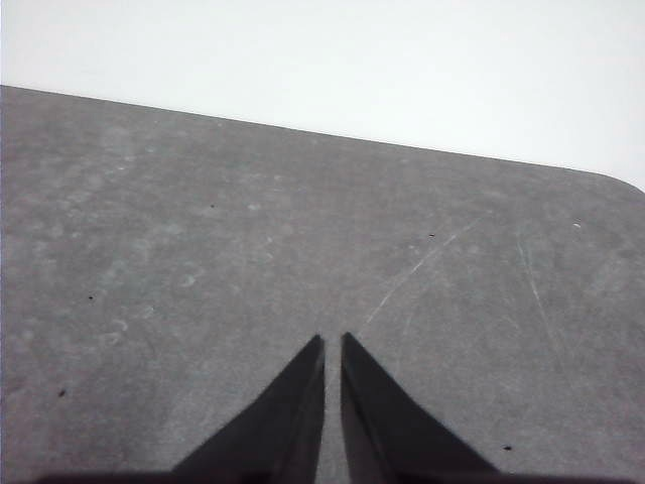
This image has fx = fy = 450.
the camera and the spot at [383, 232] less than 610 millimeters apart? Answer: Yep.
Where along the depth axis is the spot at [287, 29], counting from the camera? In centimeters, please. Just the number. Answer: 60.5
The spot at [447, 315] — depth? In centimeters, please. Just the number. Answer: 35.4
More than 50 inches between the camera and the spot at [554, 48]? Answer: Nope.
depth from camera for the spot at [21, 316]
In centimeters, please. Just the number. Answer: 28.8
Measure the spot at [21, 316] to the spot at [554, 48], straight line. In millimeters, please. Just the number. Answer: 650
